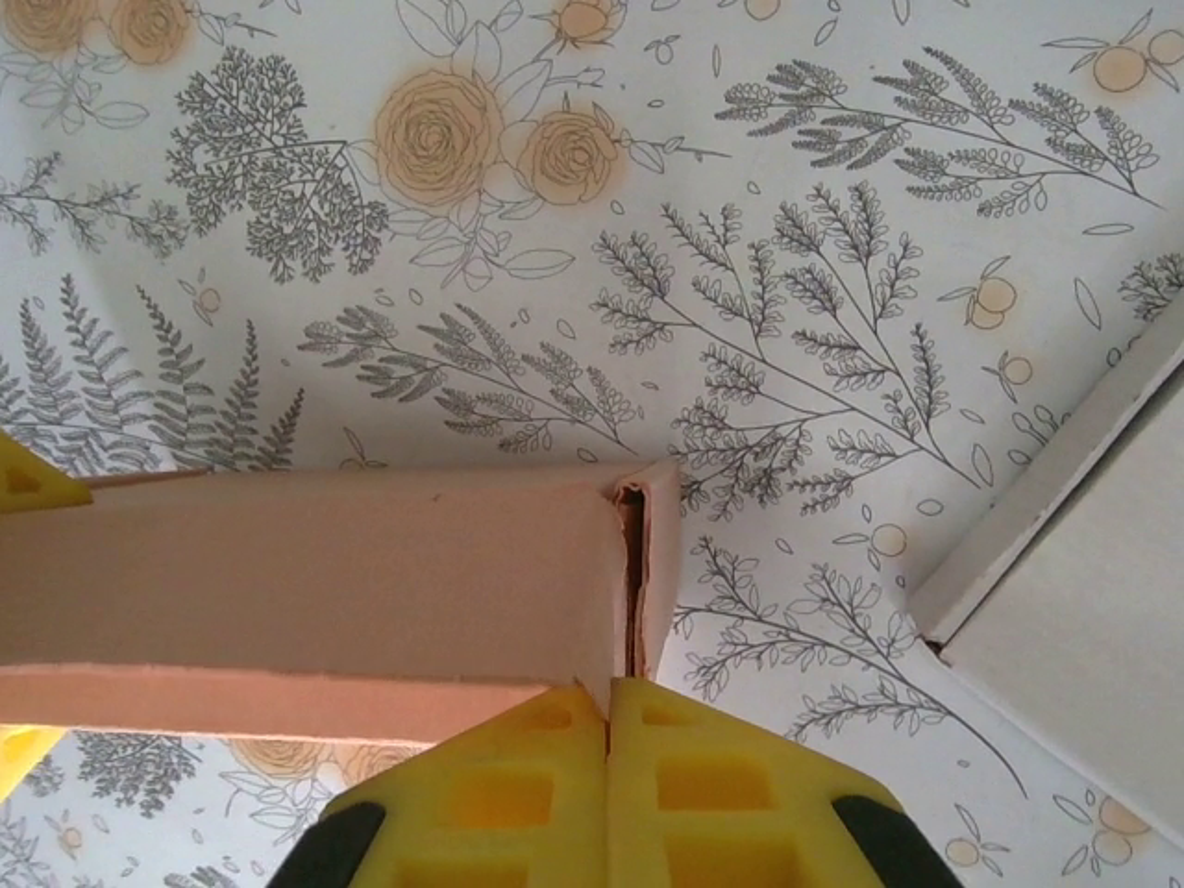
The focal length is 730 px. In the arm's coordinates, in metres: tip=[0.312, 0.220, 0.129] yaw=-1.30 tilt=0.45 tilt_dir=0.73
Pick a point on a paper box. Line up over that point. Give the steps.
Paper box: pixel (346, 605)
Where the gripper would land: (685, 551)
Offset right in the picture ≈ -0.040 m
Offset up in the picture ≈ 0.012 m (as if seen from straight overhead; perspective puts the point's pixel below the landing spot)
Picture right, in the arm's axes = (cos(yaw), sin(yaw)) = (cos(-1.30), sin(-1.30)) = (0.267, -0.964)
Picture up, in the arm's axes = (-sin(yaw), cos(yaw)) = (0.964, 0.267)
Move = offset right × picture right + offset up × picture up = -0.040 × (0.267, -0.964) + 0.012 × (0.964, 0.267) = (0.001, 0.042) m
New position = tip + move = (0.312, 0.220) + (0.001, 0.042) = (0.313, 0.262) m
Distance to move = √(0.001² + 0.042²) = 0.042 m
Lined up already (within 0.02 m)? 0.042 ≥ 0.02, so no
